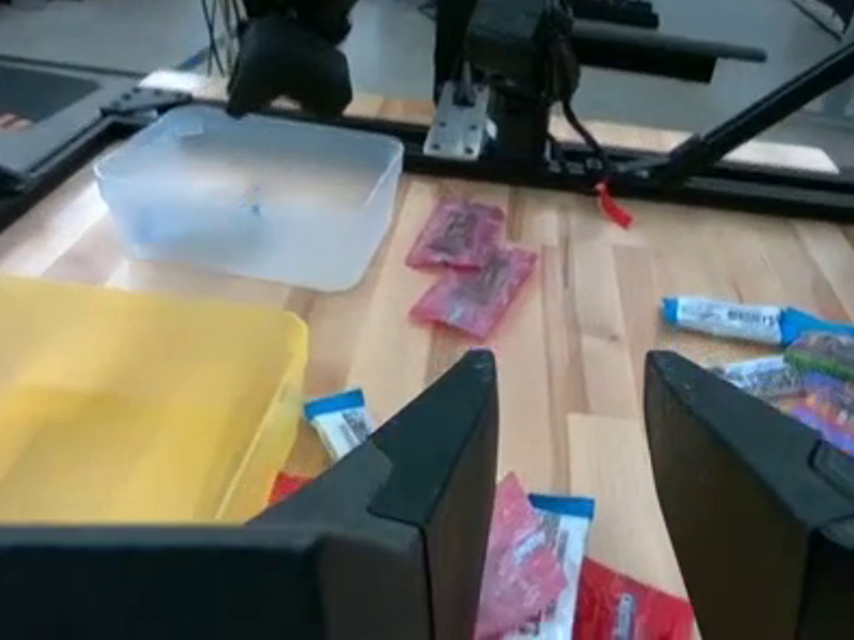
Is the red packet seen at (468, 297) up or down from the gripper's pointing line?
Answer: Down.
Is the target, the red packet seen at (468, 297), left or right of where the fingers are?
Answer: Left.
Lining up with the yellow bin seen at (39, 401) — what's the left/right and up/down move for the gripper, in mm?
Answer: 261 mm left / 143 mm down.
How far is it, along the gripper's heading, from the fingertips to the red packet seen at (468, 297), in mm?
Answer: 348 mm.
